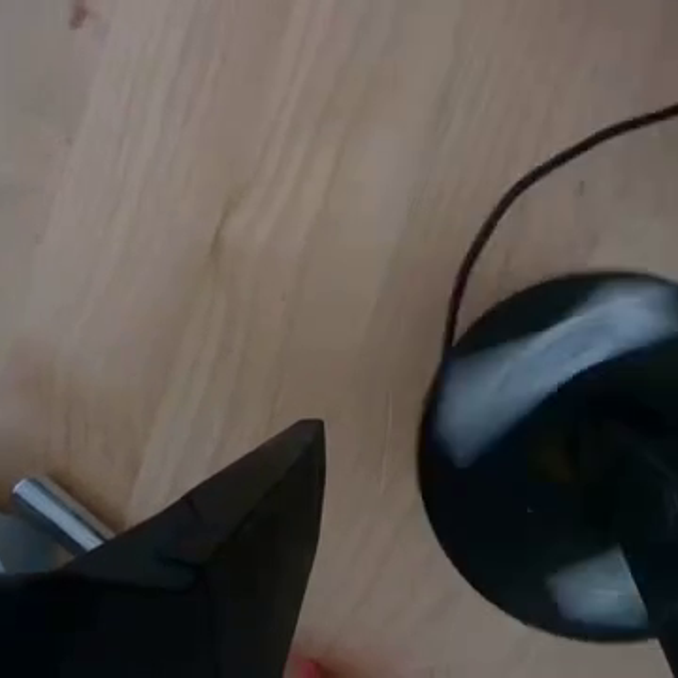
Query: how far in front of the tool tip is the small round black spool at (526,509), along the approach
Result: It's 0.7 cm.
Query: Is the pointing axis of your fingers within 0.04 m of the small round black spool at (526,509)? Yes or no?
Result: yes
